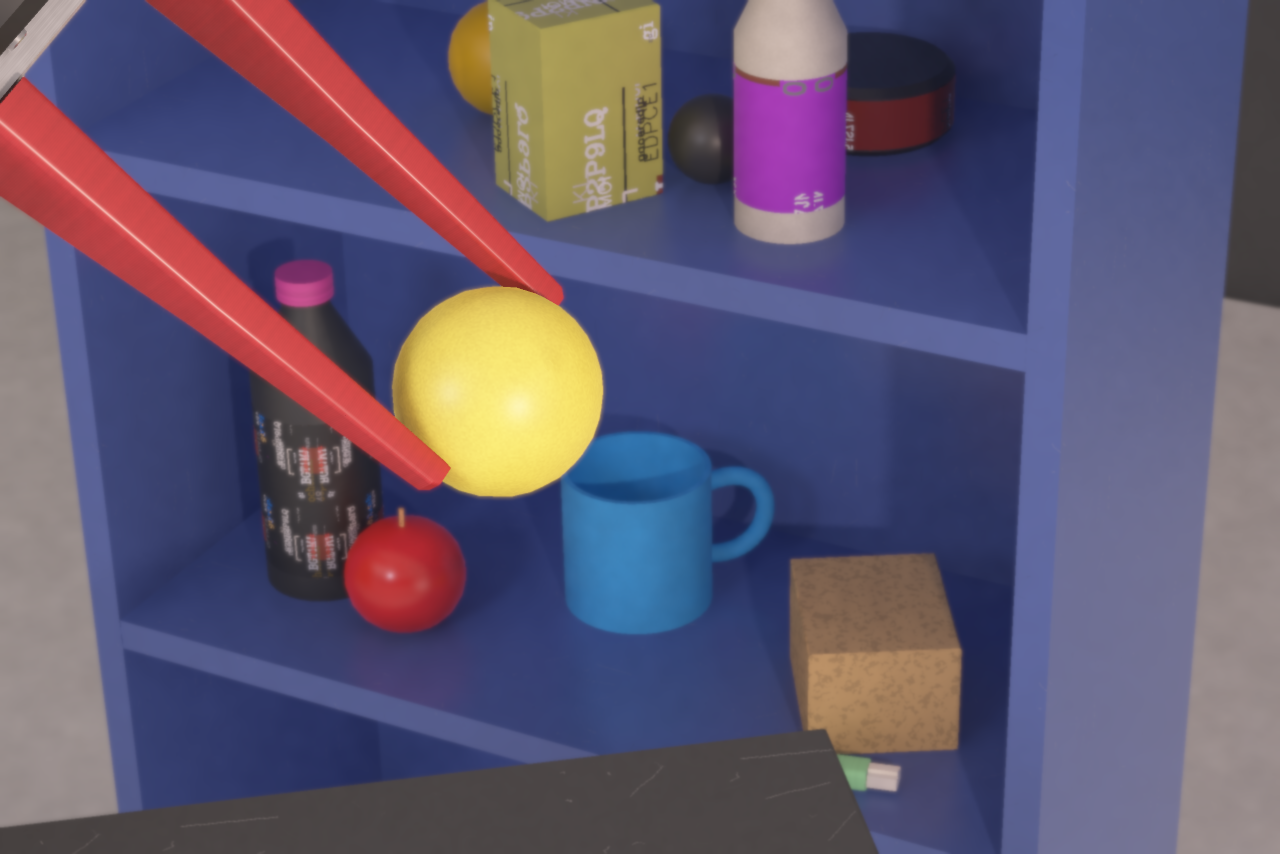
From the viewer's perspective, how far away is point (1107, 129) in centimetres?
121.0

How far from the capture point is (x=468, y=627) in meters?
1.554

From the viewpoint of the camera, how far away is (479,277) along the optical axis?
165.9cm

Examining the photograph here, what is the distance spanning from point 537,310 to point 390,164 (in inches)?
1.67

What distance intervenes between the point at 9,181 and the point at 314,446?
3.247ft

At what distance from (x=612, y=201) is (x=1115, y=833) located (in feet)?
1.377

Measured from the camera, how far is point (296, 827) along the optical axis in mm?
982

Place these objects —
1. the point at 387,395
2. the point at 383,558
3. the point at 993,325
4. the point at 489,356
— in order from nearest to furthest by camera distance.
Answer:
the point at 489,356 < the point at 993,325 < the point at 383,558 < the point at 387,395

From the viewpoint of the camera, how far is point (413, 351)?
1.895 ft

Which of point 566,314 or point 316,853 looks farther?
point 316,853

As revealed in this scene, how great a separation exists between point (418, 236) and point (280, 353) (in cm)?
80.1

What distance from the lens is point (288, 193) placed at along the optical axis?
4.534ft

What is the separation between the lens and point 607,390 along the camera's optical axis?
165.1cm

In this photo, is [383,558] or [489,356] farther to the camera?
[383,558]

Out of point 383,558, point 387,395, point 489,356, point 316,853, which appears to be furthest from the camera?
point 387,395

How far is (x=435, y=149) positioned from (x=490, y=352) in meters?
0.861

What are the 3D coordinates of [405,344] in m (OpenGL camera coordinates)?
(-0.047, 0.017, -0.583)

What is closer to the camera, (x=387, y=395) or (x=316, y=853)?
(x=316, y=853)

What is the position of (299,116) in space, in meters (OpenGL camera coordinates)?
(-0.069, 0.063, -0.586)

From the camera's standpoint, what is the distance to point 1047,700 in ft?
4.285

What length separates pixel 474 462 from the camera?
0.574 meters

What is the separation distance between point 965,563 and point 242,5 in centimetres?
106.4

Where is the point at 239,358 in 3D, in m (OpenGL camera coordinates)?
(-0.078, 0.013, -0.565)
